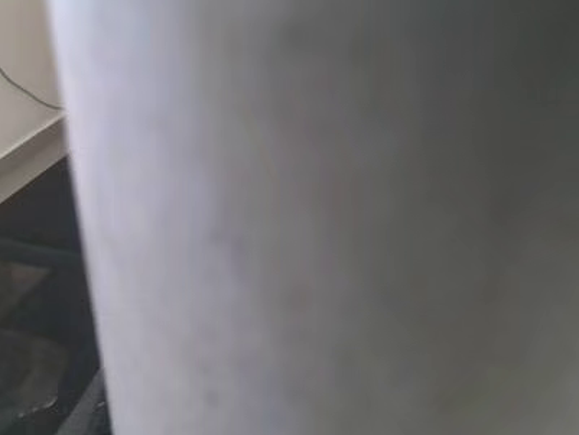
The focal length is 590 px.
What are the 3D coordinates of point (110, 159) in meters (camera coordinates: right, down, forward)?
(-0.015, -0.005, 0.049)

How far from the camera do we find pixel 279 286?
0.049 meters

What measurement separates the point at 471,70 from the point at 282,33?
0.53 inches

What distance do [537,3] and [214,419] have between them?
4.3cm

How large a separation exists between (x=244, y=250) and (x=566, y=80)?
27 millimetres

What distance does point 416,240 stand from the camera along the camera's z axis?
0.047 m

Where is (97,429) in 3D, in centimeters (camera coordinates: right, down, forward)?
(-2.3, 2.6, 6.9)

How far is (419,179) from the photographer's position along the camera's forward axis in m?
0.045

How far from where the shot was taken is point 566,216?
4.6cm

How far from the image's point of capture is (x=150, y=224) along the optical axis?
0.049 metres

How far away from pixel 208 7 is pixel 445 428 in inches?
1.60

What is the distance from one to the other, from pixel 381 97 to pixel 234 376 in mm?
27

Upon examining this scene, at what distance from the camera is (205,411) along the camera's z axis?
55 millimetres

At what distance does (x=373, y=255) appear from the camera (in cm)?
4.7

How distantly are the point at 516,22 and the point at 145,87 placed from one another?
2.7 centimetres

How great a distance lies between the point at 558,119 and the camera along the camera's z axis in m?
0.044

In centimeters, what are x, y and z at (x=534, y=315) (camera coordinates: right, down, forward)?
(2.0, 0.8, 4.9)

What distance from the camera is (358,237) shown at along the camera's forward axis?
0.047 m
